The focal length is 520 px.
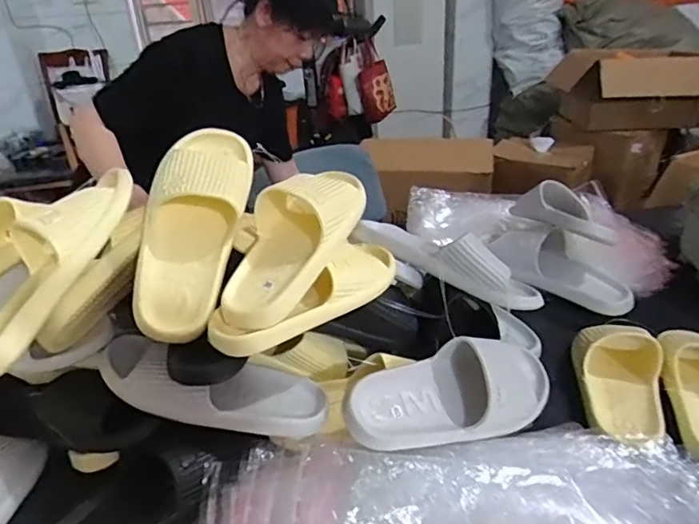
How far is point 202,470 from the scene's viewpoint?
54.6cm

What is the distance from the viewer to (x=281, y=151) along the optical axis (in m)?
1.380

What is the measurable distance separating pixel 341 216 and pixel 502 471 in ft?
1.041

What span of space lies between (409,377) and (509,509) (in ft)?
0.529

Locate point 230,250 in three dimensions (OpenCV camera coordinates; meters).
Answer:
(-0.135, -0.013, 0.590)

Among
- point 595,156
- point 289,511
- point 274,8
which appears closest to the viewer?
point 289,511

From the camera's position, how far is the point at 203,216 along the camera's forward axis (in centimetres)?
60.3

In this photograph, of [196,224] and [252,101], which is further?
[252,101]

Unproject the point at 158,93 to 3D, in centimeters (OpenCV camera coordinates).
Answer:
(-38.2, -33.9, 104.5)

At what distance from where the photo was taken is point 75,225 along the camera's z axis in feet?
1.788

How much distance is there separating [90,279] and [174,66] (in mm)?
663

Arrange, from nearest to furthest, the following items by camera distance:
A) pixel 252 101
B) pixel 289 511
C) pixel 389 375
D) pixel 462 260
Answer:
pixel 289 511 → pixel 389 375 → pixel 462 260 → pixel 252 101

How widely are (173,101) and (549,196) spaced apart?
759mm

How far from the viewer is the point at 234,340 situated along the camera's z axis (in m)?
0.525

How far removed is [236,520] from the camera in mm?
508

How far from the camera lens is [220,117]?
114.1 centimetres

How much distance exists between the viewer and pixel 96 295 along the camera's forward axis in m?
0.553

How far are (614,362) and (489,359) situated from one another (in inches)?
9.85

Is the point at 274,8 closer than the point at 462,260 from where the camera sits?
No

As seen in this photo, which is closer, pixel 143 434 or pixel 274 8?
pixel 143 434

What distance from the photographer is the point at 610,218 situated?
104.2 centimetres

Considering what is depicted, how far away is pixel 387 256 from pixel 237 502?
32.2cm

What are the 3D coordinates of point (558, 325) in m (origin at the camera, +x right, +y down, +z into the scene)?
(0.321, 0.097, 0.799)
